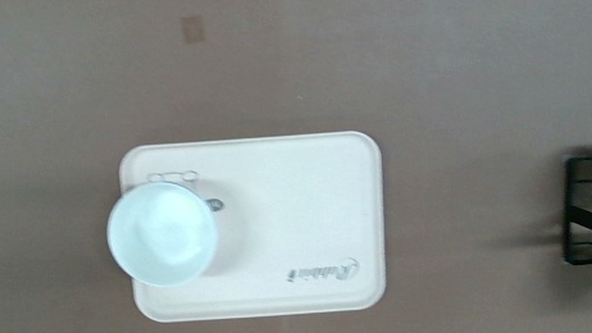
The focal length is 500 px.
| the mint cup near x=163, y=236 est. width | 12.3 cm |
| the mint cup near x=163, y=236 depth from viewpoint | 58.9 cm |
